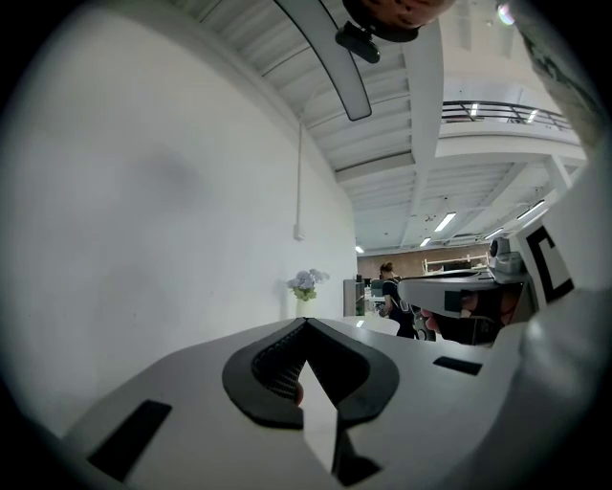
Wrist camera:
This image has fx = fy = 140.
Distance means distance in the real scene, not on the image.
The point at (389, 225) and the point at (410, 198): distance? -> 1.325 metres
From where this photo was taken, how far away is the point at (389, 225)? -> 3.736 metres
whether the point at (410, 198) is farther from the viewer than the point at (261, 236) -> Yep
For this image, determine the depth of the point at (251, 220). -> 0.623 metres
